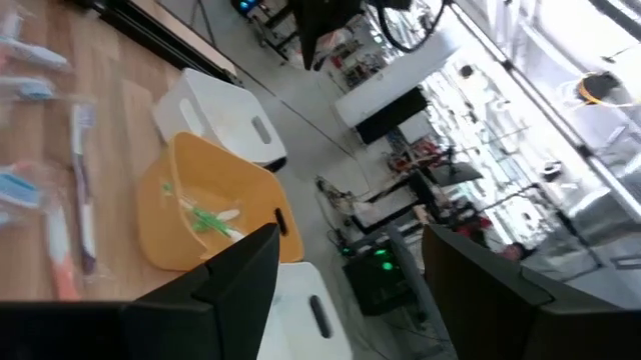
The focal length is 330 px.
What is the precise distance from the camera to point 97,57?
424 millimetres

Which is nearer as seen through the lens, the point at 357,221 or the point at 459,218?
the point at 459,218

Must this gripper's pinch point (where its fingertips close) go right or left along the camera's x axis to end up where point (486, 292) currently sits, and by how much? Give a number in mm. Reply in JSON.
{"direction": "right", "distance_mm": 26}

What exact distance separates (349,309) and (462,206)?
5.396 ft

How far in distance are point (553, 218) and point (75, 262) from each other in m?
4.617

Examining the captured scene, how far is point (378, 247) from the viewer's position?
119.15 inches

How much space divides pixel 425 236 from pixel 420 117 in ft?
16.724

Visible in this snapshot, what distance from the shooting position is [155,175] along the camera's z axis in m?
0.332

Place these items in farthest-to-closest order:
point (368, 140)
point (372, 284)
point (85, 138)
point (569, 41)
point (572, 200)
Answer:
point (368, 140)
point (572, 200)
point (569, 41)
point (372, 284)
point (85, 138)

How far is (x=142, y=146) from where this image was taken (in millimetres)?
409

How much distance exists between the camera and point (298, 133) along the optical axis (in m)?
3.988

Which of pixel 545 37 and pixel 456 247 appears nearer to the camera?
pixel 456 247

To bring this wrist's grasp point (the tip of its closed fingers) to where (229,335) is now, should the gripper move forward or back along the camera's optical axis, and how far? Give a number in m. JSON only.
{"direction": "back", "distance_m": 0.044}

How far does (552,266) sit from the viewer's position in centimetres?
366.5

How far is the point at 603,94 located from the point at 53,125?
4497mm

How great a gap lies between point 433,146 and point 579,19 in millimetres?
2079

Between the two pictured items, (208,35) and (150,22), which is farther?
(208,35)

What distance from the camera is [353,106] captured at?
16.718 ft

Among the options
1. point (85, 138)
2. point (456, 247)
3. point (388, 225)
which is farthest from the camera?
point (388, 225)

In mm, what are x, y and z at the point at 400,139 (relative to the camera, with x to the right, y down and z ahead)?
(1258, -666, 5151)

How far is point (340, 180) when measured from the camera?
4.294 m

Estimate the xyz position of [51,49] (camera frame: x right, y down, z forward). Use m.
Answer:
(-0.306, -0.150, 0.366)

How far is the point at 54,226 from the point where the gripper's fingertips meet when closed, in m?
0.278

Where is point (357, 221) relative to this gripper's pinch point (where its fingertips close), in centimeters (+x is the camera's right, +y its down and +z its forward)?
(39.8, 43.0, 355.2)

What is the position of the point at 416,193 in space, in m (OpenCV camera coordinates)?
(1.054, 0.132, 3.592)

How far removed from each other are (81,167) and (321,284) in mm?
313

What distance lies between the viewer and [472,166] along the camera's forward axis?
142.82 inches
